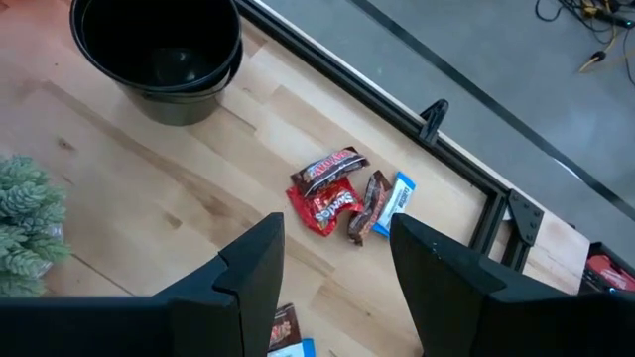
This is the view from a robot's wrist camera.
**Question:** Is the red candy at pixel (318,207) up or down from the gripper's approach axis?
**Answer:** You'd move down.

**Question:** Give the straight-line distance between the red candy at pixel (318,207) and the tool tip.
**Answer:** My estimate: 0.282 meters.

